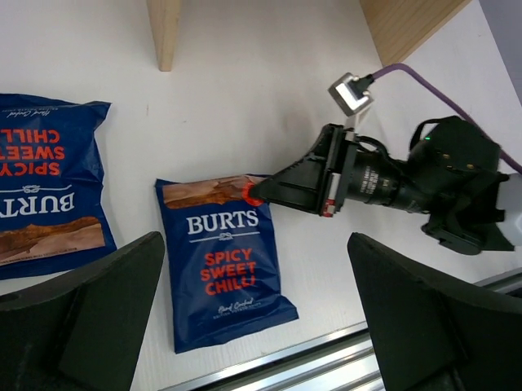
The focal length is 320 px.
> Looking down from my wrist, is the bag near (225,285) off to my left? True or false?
True
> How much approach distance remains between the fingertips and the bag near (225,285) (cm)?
It's 6.8 centimetres.
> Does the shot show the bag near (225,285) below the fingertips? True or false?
True.
